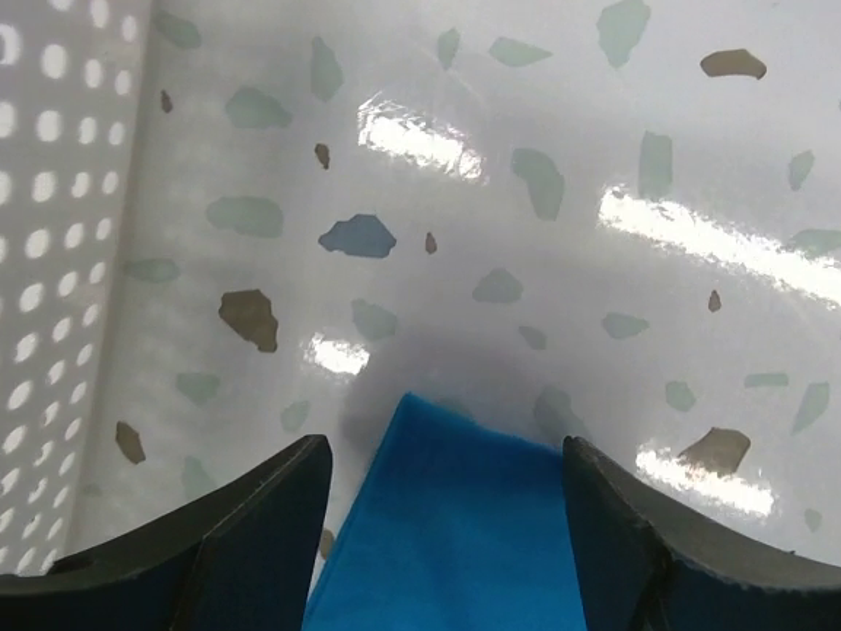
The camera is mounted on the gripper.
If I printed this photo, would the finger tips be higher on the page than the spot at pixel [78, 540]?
yes
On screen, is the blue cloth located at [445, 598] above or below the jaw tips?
below
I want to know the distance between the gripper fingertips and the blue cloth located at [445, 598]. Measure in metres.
0.06 m
